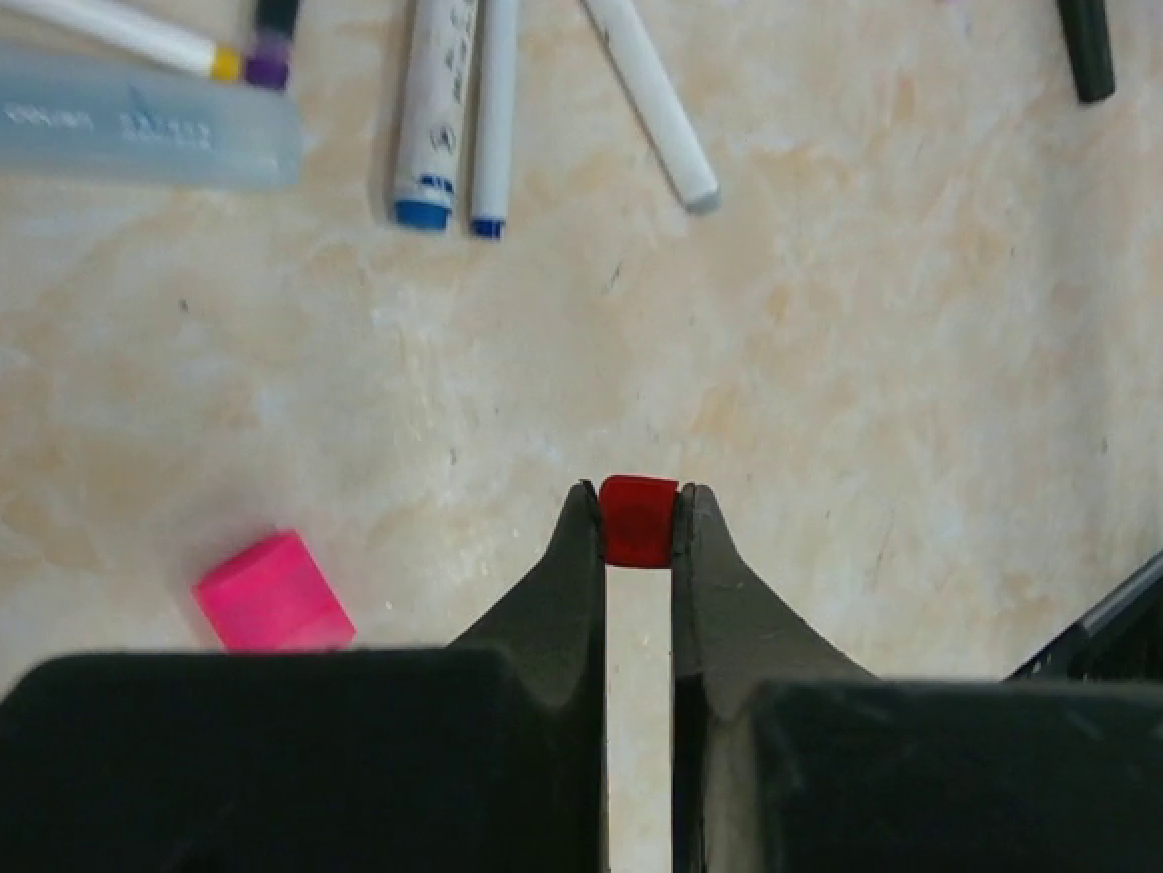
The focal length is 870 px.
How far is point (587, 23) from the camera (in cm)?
26.0
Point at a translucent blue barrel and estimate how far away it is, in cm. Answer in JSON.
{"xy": [47, 107], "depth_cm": 16.7}
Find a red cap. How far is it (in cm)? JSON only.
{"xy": [635, 523], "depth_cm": 12.7}
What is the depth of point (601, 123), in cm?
26.4
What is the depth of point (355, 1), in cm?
21.8
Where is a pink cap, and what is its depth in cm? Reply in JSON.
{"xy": [271, 595], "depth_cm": 19.9}
